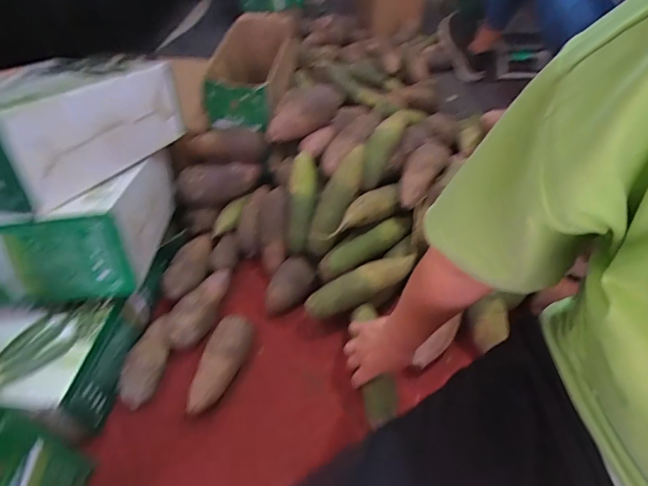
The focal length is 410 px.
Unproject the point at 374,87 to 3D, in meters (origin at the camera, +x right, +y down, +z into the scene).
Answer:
(0.149, -0.462, 1.202)

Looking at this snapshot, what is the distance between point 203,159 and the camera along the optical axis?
2.815 feet

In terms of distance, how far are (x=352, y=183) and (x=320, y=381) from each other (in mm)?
354

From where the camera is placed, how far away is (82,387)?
1.914ft

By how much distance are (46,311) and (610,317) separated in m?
0.72

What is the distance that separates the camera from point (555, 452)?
0.31m

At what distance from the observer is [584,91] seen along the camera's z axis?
0.621ft

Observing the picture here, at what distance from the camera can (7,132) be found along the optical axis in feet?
1.64

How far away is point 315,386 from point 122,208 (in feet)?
1.36

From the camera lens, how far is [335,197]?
0.72m

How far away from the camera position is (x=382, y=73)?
1310 millimetres

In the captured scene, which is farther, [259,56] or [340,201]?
[259,56]

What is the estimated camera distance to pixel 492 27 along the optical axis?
1.28m

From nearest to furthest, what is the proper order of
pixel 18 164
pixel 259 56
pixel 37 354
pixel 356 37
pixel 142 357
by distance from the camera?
1. pixel 18 164
2. pixel 37 354
3. pixel 142 357
4. pixel 259 56
5. pixel 356 37

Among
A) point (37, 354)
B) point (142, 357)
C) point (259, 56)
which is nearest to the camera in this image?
point (37, 354)

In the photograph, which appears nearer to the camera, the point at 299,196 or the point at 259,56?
the point at 299,196

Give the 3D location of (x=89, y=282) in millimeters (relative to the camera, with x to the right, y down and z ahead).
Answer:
(-338, 57, 584)

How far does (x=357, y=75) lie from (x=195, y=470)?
1.09 meters

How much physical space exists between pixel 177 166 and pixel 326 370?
50.0 cm

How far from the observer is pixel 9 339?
617 millimetres

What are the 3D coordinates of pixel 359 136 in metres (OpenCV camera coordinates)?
(0.072, -0.218, 0.832)

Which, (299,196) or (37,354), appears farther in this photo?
(299,196)

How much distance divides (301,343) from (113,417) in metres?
0.32
